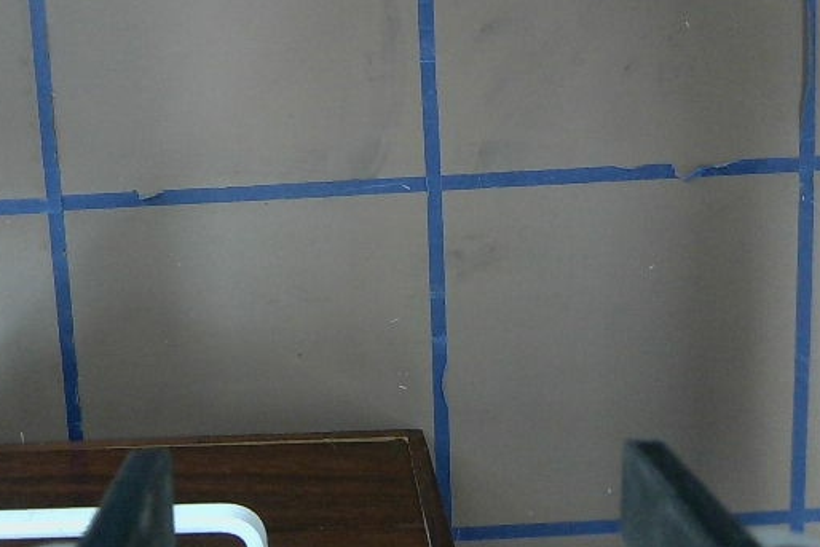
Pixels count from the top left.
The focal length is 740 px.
the white handle near (x=193, y=517) side relative to gripper (left/right) = left
depth of the white handle near (x=193, y=517) = 32.3 centimetres
